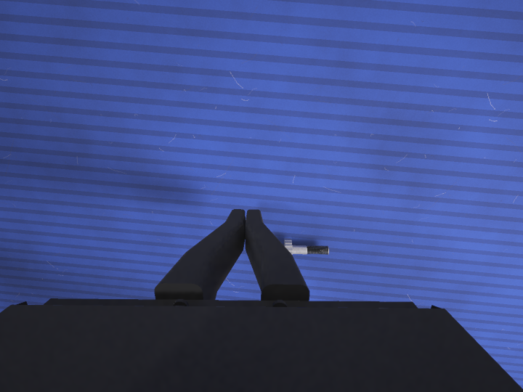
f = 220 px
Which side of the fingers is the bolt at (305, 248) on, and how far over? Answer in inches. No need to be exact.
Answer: Just about 2 inches right.
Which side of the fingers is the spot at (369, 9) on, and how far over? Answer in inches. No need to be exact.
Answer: Just about 3 inches right.
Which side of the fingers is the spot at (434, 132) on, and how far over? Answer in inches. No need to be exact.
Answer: Just about 6 inches right.
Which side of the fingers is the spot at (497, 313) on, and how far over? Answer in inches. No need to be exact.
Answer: Just about 10 inches right.
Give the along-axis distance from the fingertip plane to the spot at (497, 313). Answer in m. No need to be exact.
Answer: Around 0.03 meters to go.
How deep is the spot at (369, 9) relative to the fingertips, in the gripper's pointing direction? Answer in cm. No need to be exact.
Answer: That'd be 3 centimeters.
